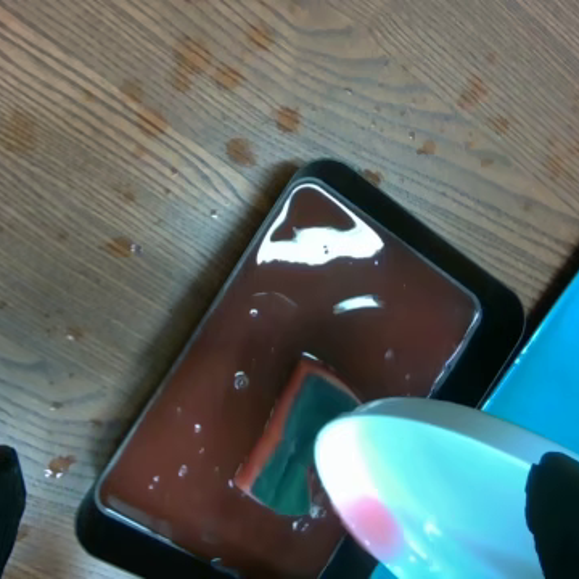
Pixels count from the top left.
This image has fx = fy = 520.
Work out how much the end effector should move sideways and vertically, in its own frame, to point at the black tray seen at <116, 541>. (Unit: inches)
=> 3.9 in left, 8.2 in down.
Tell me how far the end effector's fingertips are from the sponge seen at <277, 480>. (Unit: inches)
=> 10.5 in.
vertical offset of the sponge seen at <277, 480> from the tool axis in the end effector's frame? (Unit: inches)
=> 7.6 in down.
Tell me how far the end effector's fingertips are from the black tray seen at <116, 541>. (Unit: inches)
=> 10.9 in.
